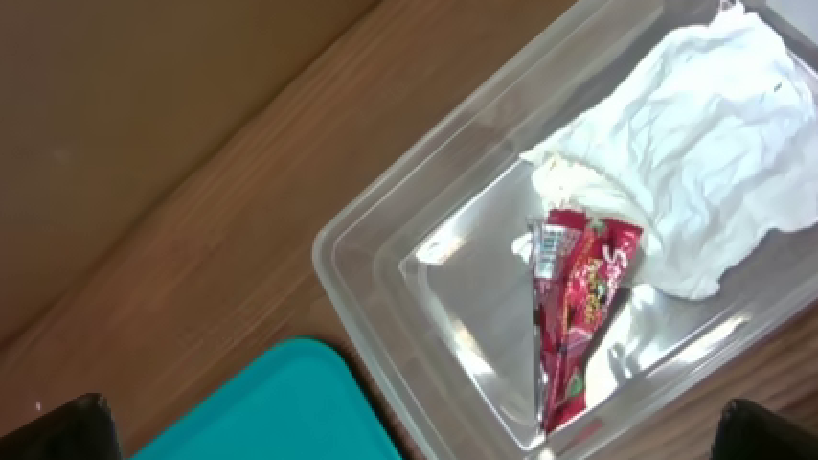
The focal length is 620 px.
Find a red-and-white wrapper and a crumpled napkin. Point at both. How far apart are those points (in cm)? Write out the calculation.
Red-and-white wrapper: at (575, 311), depth ~ 36.2 cm
Crumpled napkin: at (705, 165), depth ~ 37.0 cm
Offset across the image ~ 11.7 cm
Depth offset = 37.0 - 36.2 = 0.8 cm
Total distance = sqrt(offset across the image**2 + depth offset**2) = sqrt(11.7**2 + 0.8**2) = 11.7 cm
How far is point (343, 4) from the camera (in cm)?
51.0
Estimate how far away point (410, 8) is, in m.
0.513
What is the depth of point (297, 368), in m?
0.483
